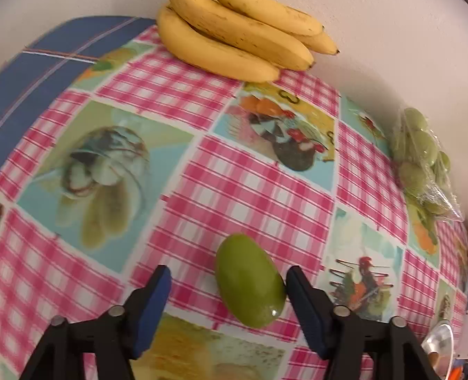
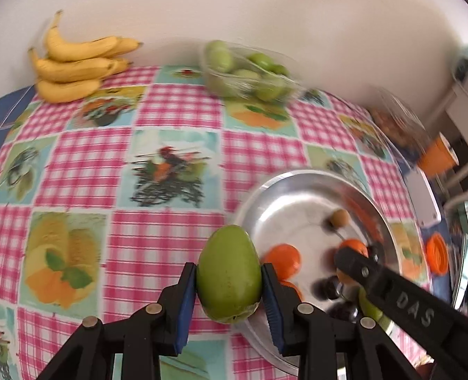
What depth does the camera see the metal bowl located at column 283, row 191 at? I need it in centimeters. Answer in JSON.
{"result_cm": 24.4}
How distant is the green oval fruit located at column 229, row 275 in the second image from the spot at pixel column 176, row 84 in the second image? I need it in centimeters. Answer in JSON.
{"result_cm": 35.4}
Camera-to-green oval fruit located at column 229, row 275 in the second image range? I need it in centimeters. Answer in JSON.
{"result_cm": 10.0}
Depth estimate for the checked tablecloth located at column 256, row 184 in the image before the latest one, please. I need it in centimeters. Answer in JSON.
{"result_cm": 16.2}
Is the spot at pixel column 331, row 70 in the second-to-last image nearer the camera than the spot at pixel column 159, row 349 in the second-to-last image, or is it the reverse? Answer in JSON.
{"result": "spot at pixel column 159, row 349 in the second-to-last image"}
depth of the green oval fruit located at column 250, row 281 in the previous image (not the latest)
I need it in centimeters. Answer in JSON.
{"result_cm": 10.1}
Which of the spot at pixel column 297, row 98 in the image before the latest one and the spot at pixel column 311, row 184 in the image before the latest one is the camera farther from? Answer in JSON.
{"result": "spot at pixel column 297, row 98 in the image before the latest one"}
